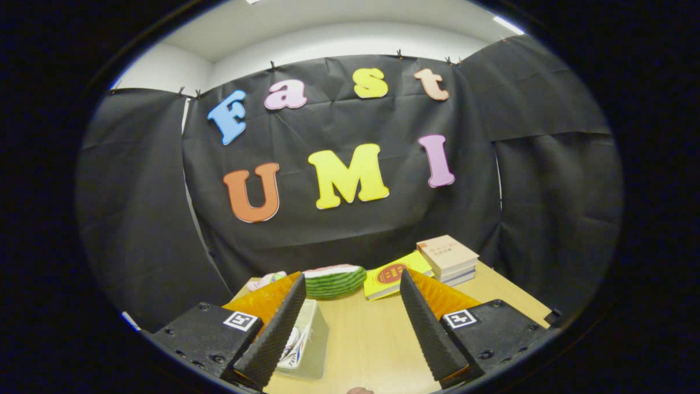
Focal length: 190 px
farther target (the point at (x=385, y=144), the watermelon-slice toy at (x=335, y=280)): the point at (x=385, y=144)
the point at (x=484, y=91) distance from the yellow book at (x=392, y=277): 129.3 centimeters
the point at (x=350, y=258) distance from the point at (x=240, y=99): 123.3 centimeters
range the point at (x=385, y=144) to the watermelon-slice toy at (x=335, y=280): 73.6 centimeters
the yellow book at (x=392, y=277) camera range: 63.7 centimeters
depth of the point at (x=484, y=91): 70.6 centimeters
